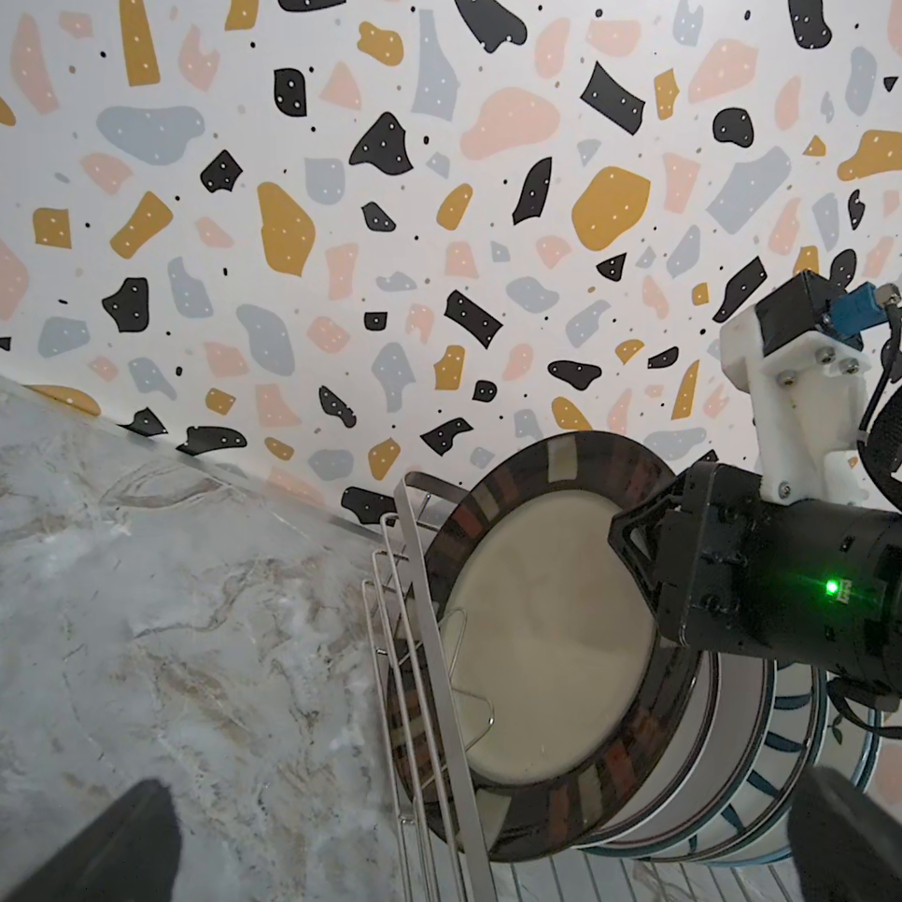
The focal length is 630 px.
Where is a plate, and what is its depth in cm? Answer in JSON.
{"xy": [539, 814], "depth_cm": 29.5}
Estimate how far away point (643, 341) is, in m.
0.569
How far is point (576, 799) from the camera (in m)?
0.286
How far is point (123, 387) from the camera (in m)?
0.496
